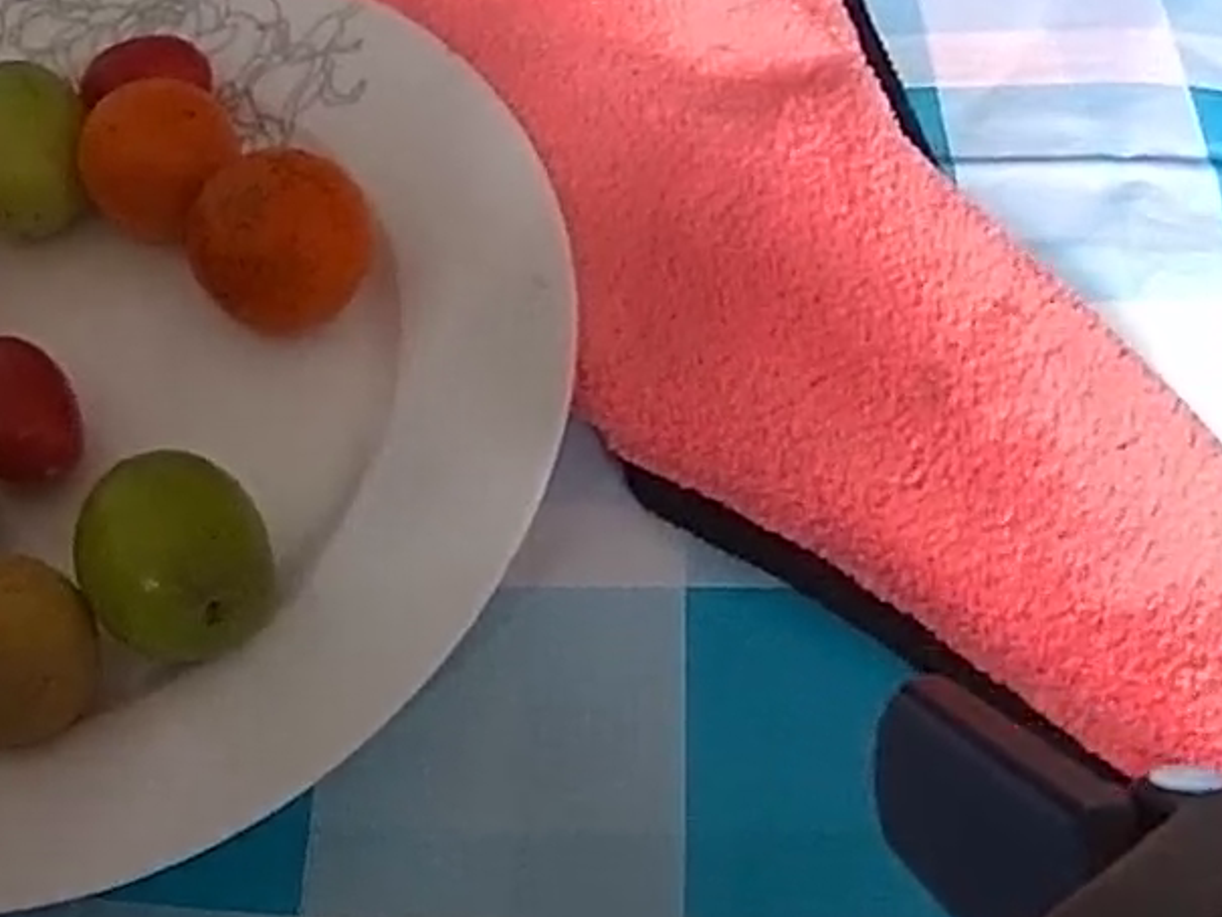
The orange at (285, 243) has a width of 3 cm.
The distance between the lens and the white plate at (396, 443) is 24 cm.
